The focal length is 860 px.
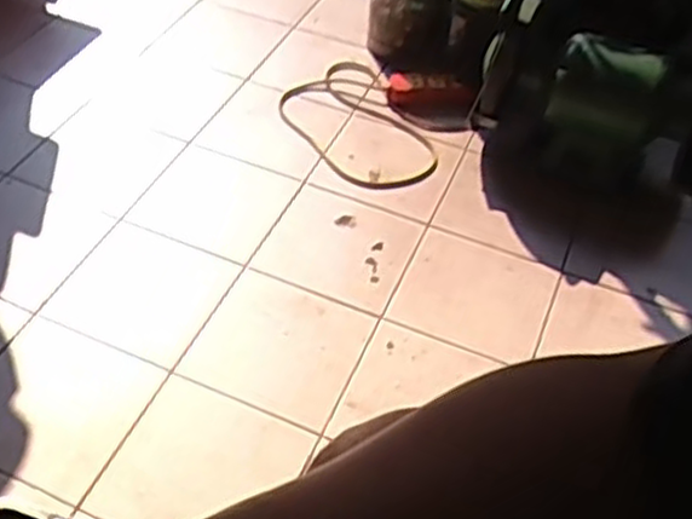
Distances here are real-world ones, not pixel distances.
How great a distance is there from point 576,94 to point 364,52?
407 millimetres

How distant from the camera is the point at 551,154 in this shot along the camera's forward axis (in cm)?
137.8

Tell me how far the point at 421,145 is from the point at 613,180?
31.5 cm

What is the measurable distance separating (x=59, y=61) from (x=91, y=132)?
0.228 m

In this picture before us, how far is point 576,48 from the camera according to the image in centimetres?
125.1

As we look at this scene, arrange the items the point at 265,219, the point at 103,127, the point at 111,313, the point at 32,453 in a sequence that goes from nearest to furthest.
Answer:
1. the point at 32,453
2. the point at 111,313
3. the point at 265,219
4. the point at 103,127

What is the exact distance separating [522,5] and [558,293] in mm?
400

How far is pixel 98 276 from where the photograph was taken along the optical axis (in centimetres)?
111.8

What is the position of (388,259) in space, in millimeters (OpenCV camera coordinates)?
(58, 0, 1179)

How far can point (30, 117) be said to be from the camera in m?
1.332

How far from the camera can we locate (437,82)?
143.0 cm

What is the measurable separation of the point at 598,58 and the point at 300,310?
55.8cm

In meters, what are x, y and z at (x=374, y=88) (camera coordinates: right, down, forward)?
(0.047, -0.285, 1.435)

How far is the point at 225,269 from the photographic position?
1146mm

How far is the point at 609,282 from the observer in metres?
1.177

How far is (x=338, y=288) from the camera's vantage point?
1150 millimetres

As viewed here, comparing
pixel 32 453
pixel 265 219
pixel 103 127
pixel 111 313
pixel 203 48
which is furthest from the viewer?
pixel 203 48

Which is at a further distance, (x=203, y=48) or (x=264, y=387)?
(x=203, y=48)

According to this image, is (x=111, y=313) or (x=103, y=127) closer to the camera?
(x=111, y=313)

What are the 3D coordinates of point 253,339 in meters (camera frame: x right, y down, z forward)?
(-0.115, 0.099, 1.074)

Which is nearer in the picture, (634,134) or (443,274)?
(443,274)

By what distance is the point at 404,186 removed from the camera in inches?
50.44

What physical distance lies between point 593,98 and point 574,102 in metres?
0.028
